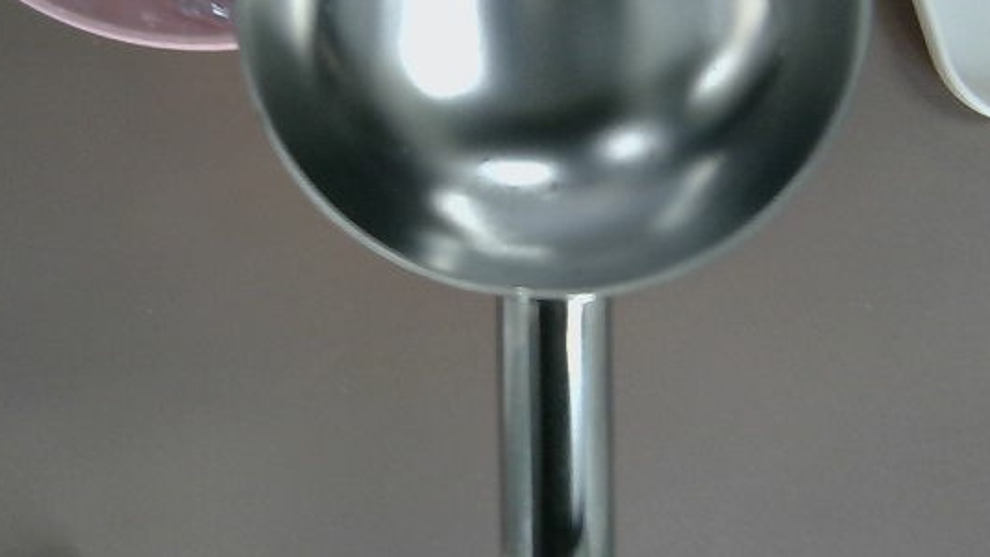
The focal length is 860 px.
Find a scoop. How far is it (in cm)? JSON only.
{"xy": [544, 110], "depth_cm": 12.5}
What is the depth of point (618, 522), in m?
0.304
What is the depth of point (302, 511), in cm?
31.0
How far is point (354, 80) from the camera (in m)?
0.126
